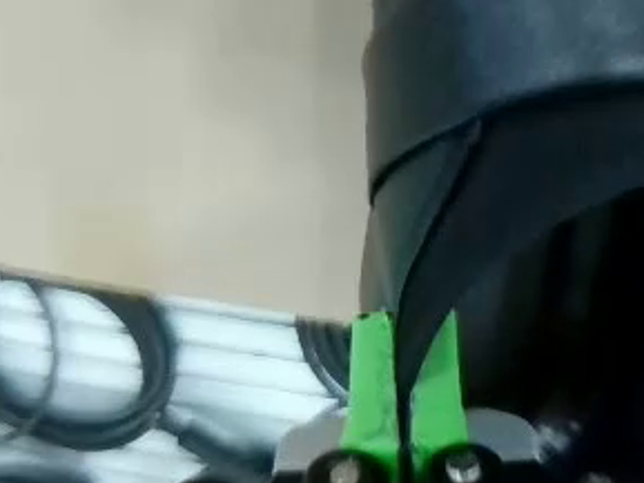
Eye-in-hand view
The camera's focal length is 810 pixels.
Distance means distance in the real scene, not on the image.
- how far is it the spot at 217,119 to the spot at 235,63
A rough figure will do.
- 23 mm
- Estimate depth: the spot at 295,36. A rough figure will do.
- 270 mm
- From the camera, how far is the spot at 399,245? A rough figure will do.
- 124 mm
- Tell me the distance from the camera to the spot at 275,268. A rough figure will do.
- 321 mm
